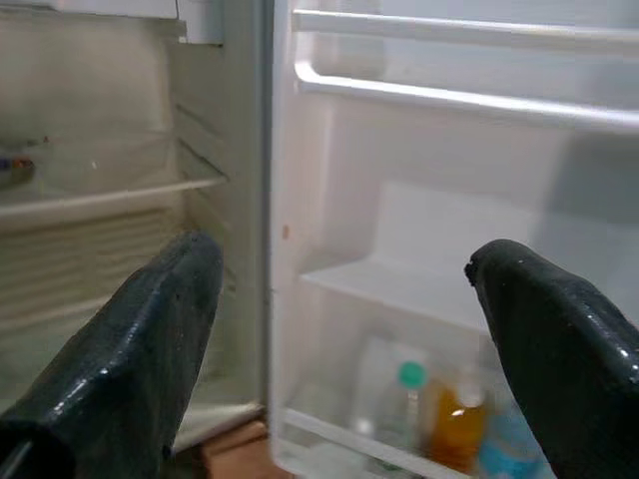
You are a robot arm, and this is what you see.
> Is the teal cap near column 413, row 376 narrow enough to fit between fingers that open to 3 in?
yes
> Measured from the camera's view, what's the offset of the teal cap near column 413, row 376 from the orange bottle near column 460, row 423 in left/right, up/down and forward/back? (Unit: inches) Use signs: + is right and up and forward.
-2.0, 1.9, 0.6
